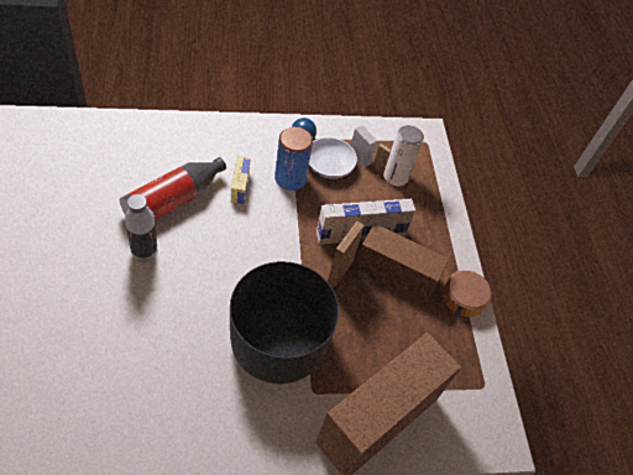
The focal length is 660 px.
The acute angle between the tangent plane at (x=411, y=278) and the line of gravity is 0°.
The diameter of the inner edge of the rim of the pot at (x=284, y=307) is 17.2 centimetres.
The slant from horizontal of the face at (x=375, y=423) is 0°.
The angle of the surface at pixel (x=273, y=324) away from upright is 90°.
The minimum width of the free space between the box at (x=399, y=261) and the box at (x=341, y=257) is 0.7 centimetres.
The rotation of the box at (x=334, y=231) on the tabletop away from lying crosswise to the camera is 11°.
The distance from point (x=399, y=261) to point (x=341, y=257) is 12.0 centimetres.
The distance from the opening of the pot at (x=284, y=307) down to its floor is 10.9 centimetres.
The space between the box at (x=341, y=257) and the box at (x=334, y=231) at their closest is 3.5 centimetres.
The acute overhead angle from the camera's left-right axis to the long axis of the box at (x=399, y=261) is 27°.
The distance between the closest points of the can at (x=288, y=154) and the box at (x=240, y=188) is 5.0 centimetres.
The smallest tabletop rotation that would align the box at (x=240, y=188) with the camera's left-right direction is 85°.
